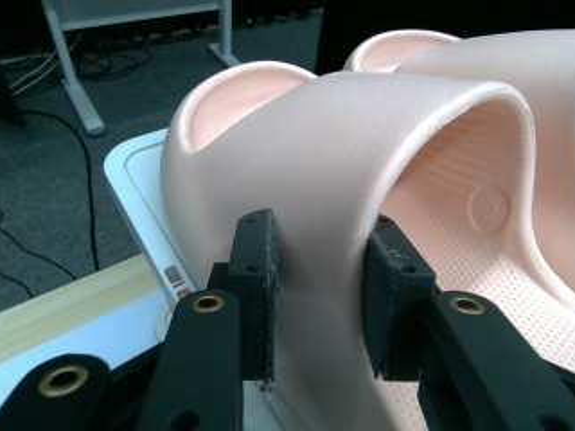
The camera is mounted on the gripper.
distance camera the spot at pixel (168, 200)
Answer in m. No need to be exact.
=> 0.16 m.
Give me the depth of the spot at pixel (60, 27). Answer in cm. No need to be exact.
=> 148 cm.
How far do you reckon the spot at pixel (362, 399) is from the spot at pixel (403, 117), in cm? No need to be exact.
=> 6 cm.
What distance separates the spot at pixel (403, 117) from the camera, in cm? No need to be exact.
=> 9 cm.
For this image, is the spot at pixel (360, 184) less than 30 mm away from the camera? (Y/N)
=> N.
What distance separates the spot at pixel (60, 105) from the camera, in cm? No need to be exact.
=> 160 cm.
